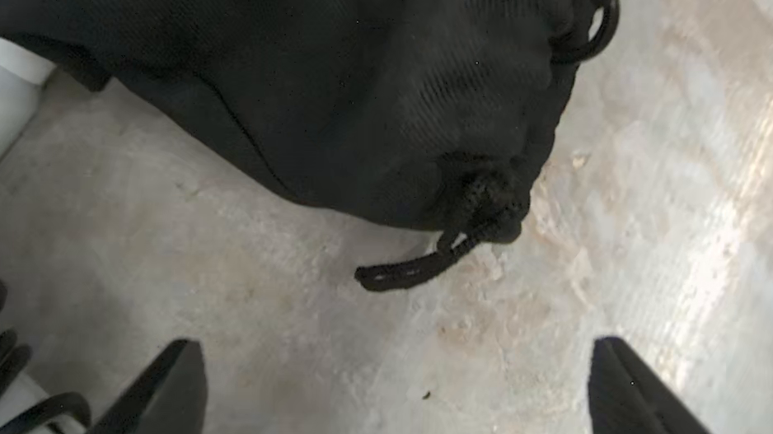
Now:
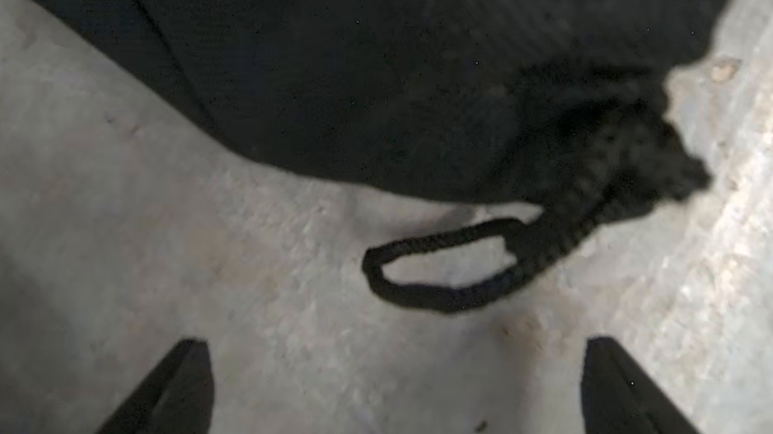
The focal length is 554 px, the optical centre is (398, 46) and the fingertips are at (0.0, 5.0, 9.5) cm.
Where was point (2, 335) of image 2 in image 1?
[91, 339]
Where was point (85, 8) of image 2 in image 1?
[189, 111]
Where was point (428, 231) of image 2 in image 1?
[395, 261]
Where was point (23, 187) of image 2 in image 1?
[112, 232]
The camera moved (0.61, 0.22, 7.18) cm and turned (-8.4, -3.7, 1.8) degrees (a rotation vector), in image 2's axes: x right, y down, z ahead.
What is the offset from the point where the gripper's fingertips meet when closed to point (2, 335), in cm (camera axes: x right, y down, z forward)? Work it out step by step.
In image 1: (91, 339)
Lens distortion: small
Without the rotation = (91, 339) rotated by (8.4, 3.7, -1.8) degrees = (161, 243)
Parallax in x = 161 − 2 = 159 px
Pixels from centre = 161 − 398 = -237 px
Depth = (focal length × move right − pixels from centre × move ahead) ÷ parallax = (554 × 0.61 − (-237) × 7.18) ÷ 159 = (337.94 − (-1701.66)) ÷ 159 = 2039.6 ÷ 159 = 12.8 cm
Right of the camera ≈ -9.1 cm
Down from the camera ≈ 6.2 cm
Offset = (right, down, depth) − fingertips = (-9.1, 6.2, 12.8) − (0.0, 5.0, 9.5) = (-9.1, 1.2, 3.3) cm
Would closing now pinch that exact spot? no
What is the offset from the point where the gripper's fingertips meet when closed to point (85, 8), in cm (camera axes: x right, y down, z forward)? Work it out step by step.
In image 1: (189, 111)
Lens distortion: small
Without the rotation = (189, 111) rotated by (8.4, 3.7, -1.8) degrees = (231, 35)
Parallax in x = 231 − 85 = 146 px
Pixels from centre = 231 − 398 = -167 px
Depth = (focal length × move right − pixels from centre × move ahead) ÷ parallax = (554 × 0.61 − (-167) × 7.18) ÷ 146 = (337.94 − (-1199.06)) ÷ 146 = 1537 ÷ 146 = 10.5 cm
Right of the camera = (x − centre x) × depth ÷ focal length = (85 − 398) × 10.5 ÷ 554 = -5.9 cm
Down from the camera = (y − centre y) × depth ÷ focal length = (8 − 46) × 10.5 ÷ 554 = -0.7 cm
Offset = (right, down, depth) − fingertips = (-5.9, -0.7, 10.5) − (0.0, 5.0, 9.5) = (-5.9, -5.7, 1.0) cm
Would closing now pinch that exact spot? no
